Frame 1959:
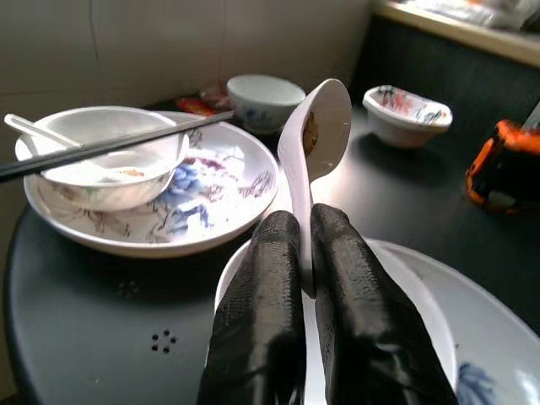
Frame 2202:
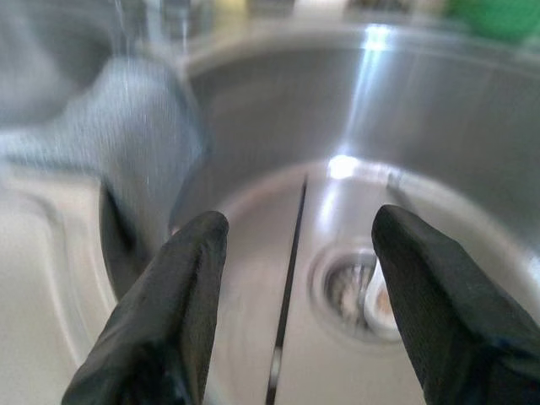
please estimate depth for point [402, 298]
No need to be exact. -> Somewhere near 3 in.
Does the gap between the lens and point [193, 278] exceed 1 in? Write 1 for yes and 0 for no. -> 1
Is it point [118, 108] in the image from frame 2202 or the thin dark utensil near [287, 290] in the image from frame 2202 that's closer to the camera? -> point [118, 108] in the image from frame 2202
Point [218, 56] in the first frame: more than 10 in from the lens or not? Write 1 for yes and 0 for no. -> 1
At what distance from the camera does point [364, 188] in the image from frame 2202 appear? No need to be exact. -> I'd say 16 in.
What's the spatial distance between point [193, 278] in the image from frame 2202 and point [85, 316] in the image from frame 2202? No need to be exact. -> My estimate is 3 in.
